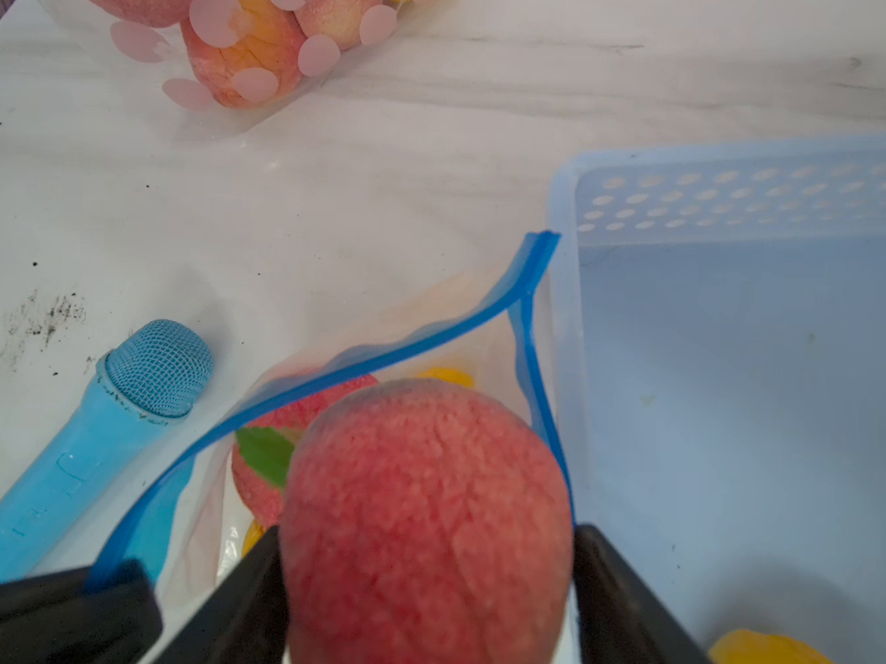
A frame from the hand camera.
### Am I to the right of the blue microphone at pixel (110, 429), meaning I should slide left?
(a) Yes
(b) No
(a)

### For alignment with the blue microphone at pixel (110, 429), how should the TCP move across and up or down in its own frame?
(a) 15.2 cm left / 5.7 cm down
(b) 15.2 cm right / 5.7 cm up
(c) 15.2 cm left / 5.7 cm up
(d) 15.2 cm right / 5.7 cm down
(a)

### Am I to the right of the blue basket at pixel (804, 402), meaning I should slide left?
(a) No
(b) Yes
(a)

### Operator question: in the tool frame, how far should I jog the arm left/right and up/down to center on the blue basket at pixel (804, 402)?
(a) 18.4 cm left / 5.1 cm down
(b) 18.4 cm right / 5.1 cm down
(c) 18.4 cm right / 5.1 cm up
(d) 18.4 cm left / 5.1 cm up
(b)

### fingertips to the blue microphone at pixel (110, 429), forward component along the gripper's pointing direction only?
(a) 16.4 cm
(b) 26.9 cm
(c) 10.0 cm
(c)

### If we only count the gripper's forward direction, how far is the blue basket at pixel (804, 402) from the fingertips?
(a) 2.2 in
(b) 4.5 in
(b)

